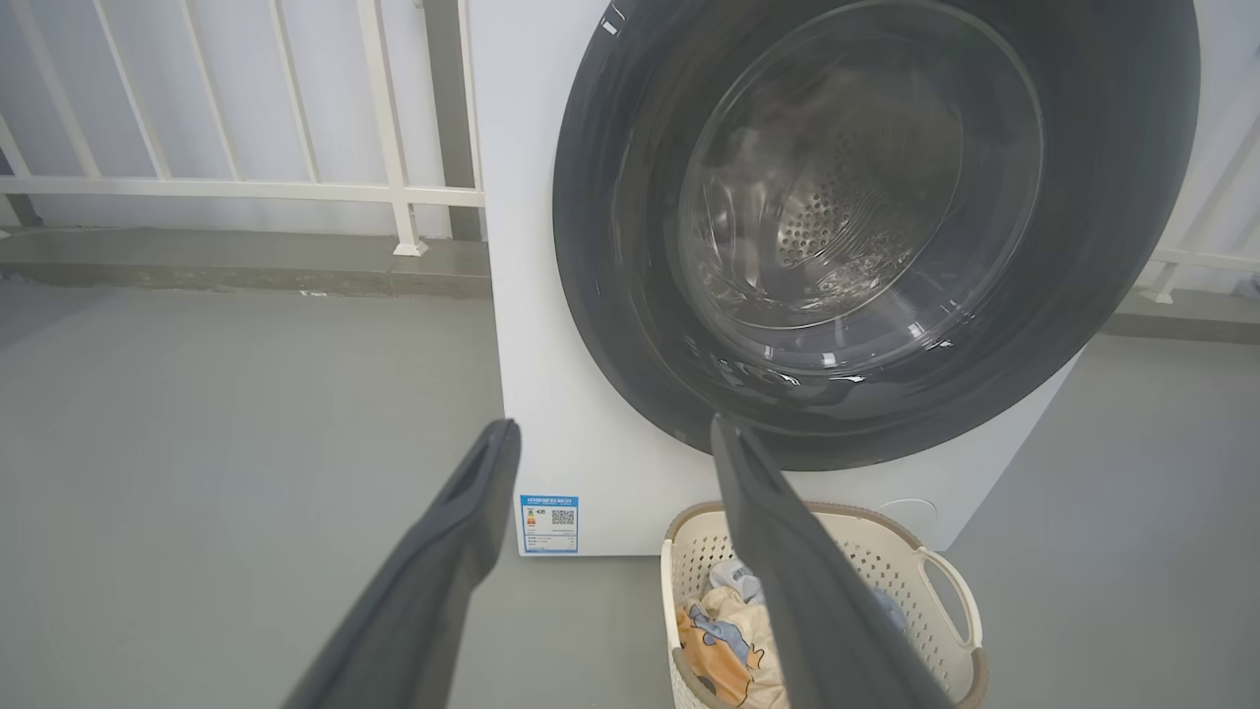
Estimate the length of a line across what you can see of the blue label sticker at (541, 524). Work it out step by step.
True size ≈ 6.2 cm
Endpoints: (521, 525), (577, 523)
Size in pixels = √((577 − 521)² + (525 − 523)²) = 56 px
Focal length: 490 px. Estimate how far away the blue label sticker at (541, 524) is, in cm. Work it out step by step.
Depth = focal length × true size / size in pixels = 490 × 6.2 / 56 = 54.2 cm
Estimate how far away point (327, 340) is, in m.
0.975
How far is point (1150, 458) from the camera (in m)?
0.867
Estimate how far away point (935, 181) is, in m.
0.407
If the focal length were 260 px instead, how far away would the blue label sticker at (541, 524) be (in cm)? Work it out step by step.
Depth = focal length × true size / size in pixels = 260 × 6.2 / 56 = 28.8 cm
